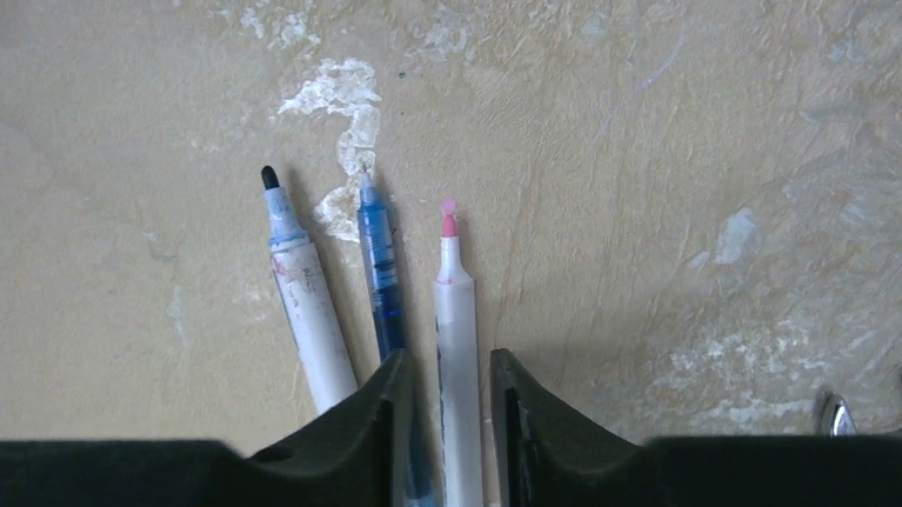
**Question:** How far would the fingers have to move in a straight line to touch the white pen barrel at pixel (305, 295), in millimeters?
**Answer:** 52 mm.

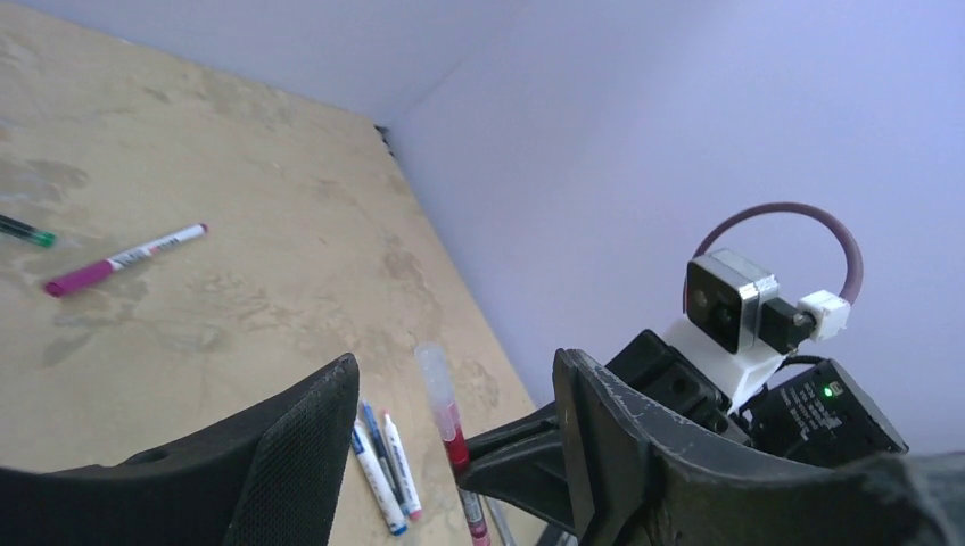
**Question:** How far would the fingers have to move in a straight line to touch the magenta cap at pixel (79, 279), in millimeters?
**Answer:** 338 mm.

